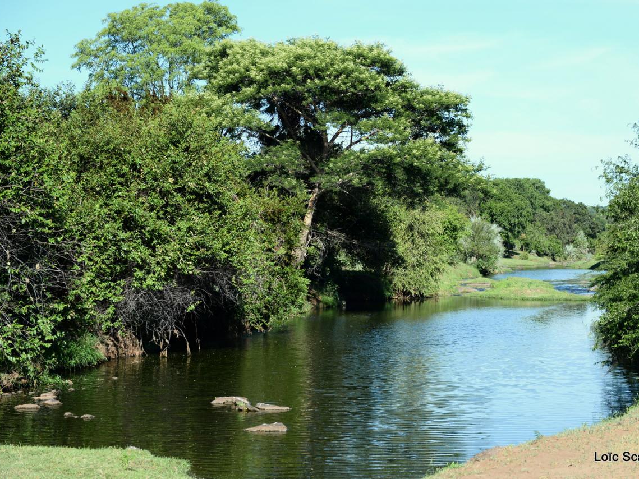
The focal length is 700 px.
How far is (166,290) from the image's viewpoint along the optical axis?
29.6 metres

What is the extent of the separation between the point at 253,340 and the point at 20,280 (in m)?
18.6

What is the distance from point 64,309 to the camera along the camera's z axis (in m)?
26.4

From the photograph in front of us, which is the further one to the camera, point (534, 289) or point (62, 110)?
point (534, 289)

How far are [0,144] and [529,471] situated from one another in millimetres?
17042

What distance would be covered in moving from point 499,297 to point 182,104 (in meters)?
44.4

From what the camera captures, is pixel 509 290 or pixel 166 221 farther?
pixel 509 290

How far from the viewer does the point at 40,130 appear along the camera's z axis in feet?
84.0

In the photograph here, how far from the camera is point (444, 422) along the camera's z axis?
70.7 feet

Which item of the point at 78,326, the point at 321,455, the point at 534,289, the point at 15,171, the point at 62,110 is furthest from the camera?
the point at 534,289

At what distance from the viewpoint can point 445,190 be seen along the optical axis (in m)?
47.6

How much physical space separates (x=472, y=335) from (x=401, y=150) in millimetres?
12378

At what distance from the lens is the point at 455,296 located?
235 feet

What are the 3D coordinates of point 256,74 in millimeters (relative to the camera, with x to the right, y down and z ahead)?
(-3975, -10428, 44427)

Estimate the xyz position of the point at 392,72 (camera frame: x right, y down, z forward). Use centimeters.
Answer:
(496, -1130, 4716)

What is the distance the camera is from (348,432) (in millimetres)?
20238

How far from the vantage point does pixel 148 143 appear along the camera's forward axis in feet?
99.3

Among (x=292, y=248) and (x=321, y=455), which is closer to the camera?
(x=321, y=455)

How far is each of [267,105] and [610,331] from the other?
28.5 m

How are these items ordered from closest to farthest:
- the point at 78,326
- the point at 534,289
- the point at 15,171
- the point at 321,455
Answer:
the point at 321,455 → the point at 15,171 → the point at 78,326 → the point at 534,289

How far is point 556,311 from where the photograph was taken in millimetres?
56552

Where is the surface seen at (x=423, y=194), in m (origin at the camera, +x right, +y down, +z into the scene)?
(7.07, -3.06, 47.31)

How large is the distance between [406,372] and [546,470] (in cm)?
1770
